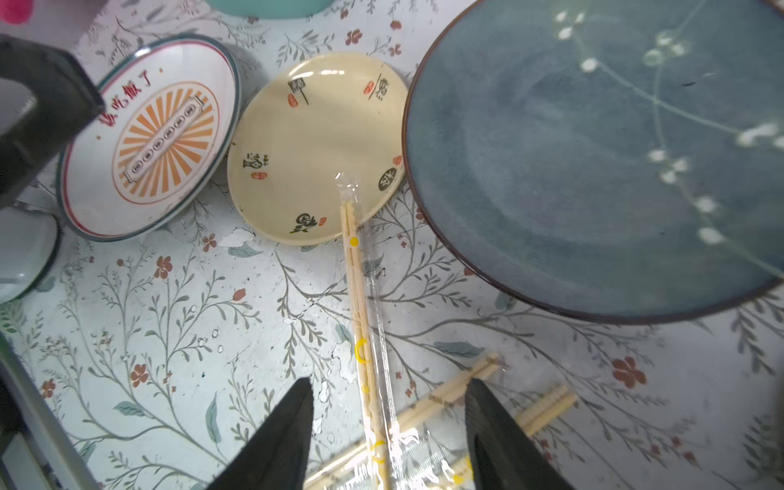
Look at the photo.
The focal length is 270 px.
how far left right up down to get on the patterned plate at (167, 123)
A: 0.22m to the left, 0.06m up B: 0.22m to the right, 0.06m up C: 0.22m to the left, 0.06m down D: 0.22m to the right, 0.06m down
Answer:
A
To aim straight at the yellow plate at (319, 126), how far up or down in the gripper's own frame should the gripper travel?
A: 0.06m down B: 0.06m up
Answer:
B
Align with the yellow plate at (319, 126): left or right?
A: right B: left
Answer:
B
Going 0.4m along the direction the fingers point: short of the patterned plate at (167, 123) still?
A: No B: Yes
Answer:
A
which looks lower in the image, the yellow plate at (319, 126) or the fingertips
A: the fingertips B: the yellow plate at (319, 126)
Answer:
A
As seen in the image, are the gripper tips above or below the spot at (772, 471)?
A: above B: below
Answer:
A
